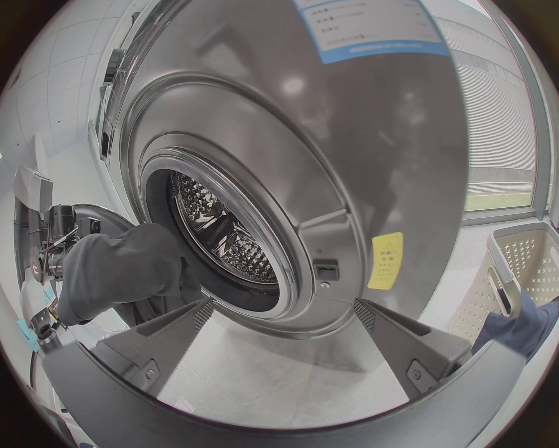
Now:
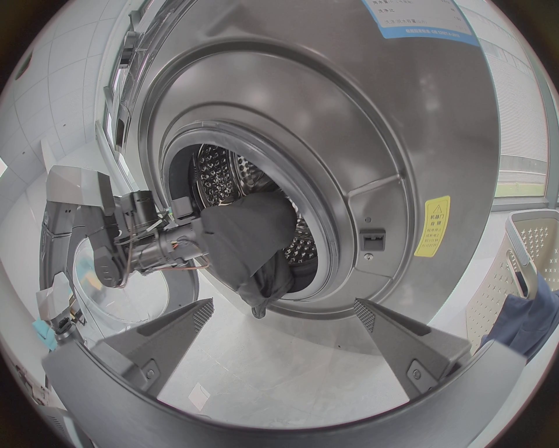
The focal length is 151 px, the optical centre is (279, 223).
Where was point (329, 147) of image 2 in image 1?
[276, 181]
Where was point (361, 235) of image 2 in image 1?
[314, 265]
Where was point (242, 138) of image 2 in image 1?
[202, 168]
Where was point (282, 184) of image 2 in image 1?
[236, 213]
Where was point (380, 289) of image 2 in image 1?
[341, 315]
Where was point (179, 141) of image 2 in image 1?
[152, 164]
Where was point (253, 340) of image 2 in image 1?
[232, 355]
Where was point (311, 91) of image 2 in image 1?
[256, 127]
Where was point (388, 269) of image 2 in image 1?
[346, 297]
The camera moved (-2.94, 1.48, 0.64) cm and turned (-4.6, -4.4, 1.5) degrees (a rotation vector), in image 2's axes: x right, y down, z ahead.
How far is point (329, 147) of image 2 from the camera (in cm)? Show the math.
Same point in image 1: (276, 181)
Lens distortion: too large to triangulate
Estimated depth ~ 9.5 cm
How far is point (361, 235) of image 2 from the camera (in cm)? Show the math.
Same point in image 1: (314, 265)
Lens distortion: too large to triangulate
Estimated depth ~ 12.4 cm
